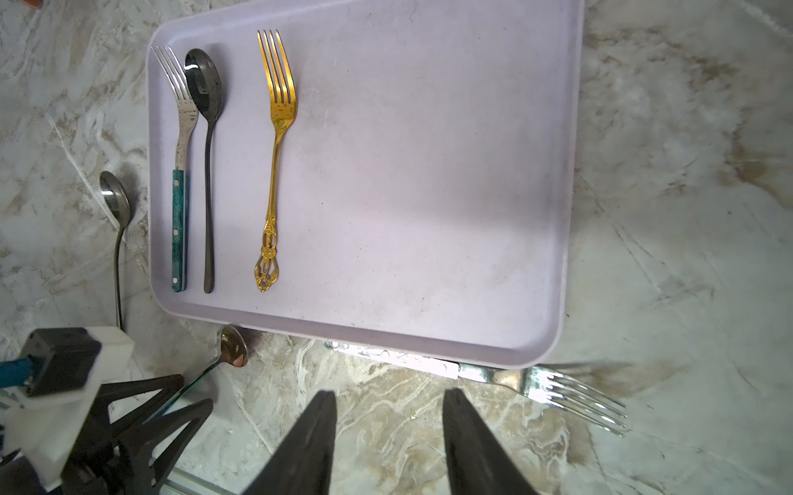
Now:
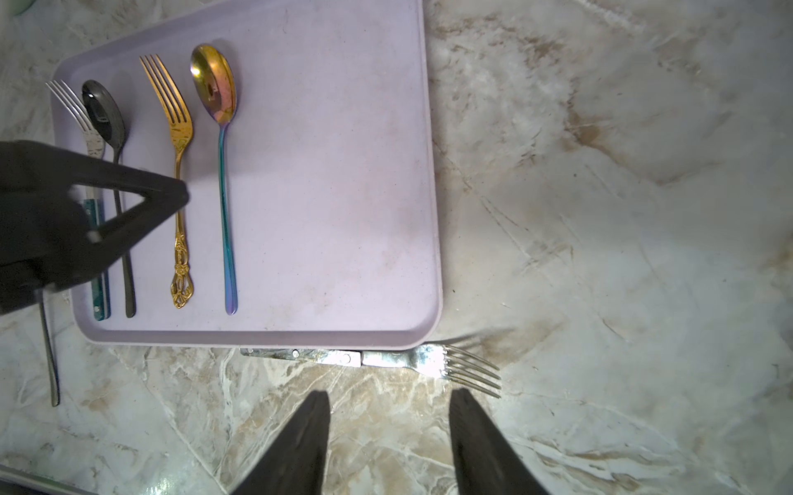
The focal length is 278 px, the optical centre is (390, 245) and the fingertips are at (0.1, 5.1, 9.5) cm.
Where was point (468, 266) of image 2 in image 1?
[588, 292]
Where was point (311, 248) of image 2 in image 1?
[413, 250]
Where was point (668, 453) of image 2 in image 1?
out of view
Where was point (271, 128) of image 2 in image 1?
[383, 120]
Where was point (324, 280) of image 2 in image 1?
[423, 285]
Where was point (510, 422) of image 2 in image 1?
[613, 458]
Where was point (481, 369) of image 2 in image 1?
[589, 399]
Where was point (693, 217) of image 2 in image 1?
out of view
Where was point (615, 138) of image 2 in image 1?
[785, 179]
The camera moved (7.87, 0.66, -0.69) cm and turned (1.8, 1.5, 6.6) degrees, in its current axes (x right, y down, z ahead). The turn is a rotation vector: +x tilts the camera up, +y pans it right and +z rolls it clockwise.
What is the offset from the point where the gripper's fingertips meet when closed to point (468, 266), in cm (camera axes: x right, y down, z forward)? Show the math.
Same point in image 1: (588, 292)
Lens distortion: small
Corrected for the turn = (588, 292) rotated by (-1.8, -1.5, -6.6) degrees = (583, 278)
Shift in x = 583 − 468 = 115 px
Pixels from centre = 583 − 390 = 193 px
Depth = (focal length × move right − pixels from centre × move ahead) ÷ shift = (278 × 7.87 − 193 × (-0.69)) ÷ 115 = (2187.86 − (-133.17)) ÷ 115 = 2321.03 ÷ 115 = 20.2 cm
Right of the camera = (x − centre x) × depth ÷ focal length = (468 − 390) × 20.2 ÷ 278 = 5.7 cm
Down from the camera = (y − centre y) × depth ÷ focal length = (266 − 245) × 20.2 ÷ 278 = 1.5 cm
Offset = (right, down, depth) − fingertips = (5.7, 1.5, 20.2) − (0.1, 5.1, 9.5) = (5.6, -3.6, 10.7) cm
Is that point where the fingertips would close? no
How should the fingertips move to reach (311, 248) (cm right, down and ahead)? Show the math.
Same point in image 1: (413, 250)
Lens distortion: small
Corrected for the turn = (413, 250) rotated by (-1.8, -1.5, -6.6) degrees = (407, 256)
Shift in x = 407 − 311 = 96 px
Pixels from centre = 407 − 390 = 17 px
Depth = (focal length × move right − pixels from centre × move ahead) ÷ shift = (278 × 7.87 − 17 × (-0.69)) ÷ 96 = (2187.86 − (-11.73)) ÷ 96 = 2199.59 ÷ 96 = 22.9 cm
Right of the camera = (x − centre x) × depth ÷ focal length = (311 − 390) × 22.9 ÷ 278 = -6.5 cm
Down from the camera = (y − centre y) × depth ÷ focal length = (248 − 245) × 22.9 ÷ 278 = 0.2 cm
Offset = (right, down, depth) − fingertips = (-6.5, 0.2, 22.9) − (0.1, 5.1, 9.5) = (-6.6, -4.9, 13.4) cm
Is that point where the fingertips would close? no
